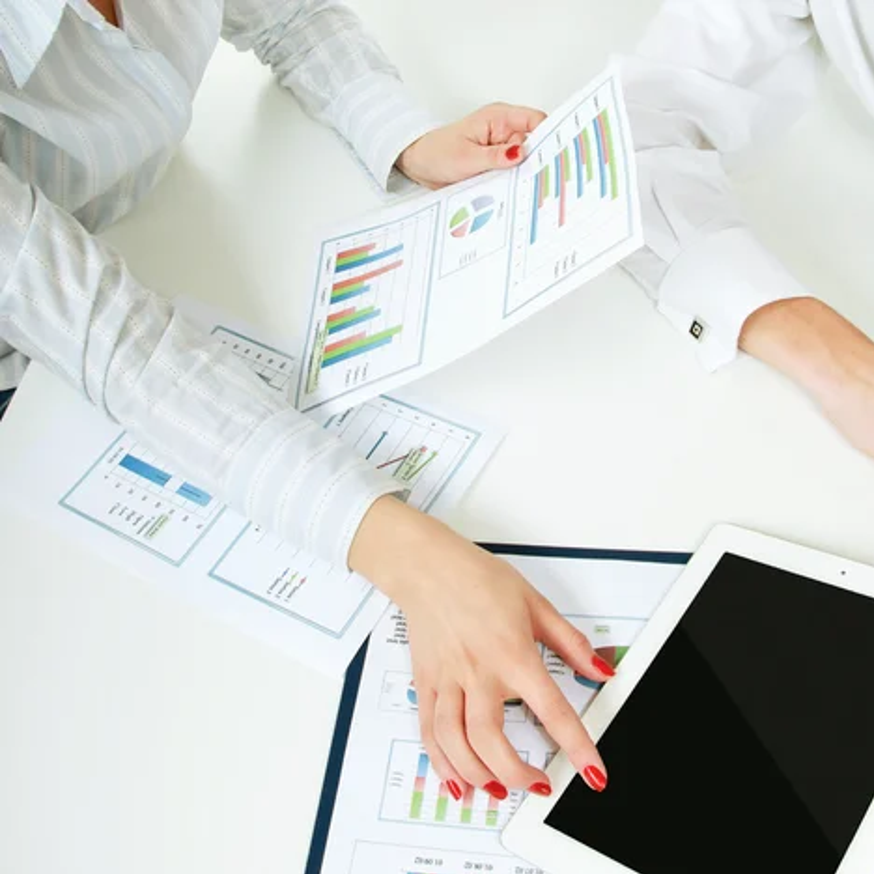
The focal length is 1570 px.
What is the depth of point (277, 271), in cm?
113.0
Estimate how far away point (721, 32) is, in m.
1.136
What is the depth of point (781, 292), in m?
1.027
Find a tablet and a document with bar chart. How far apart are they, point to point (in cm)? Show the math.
Tablet: at (761, 757), depth ≈ 83.2 cm
Document with bar chart: at (471, 254), depth ≈ 103.6 cm
Gap across the image ≈ 34.6 cm
Depth gap = 103.6 - 83.2 = 20.4 cm
Total distance = √(gap across the image² + depth gap²) = √(34.6² + 20.4²) = 40.2 cm
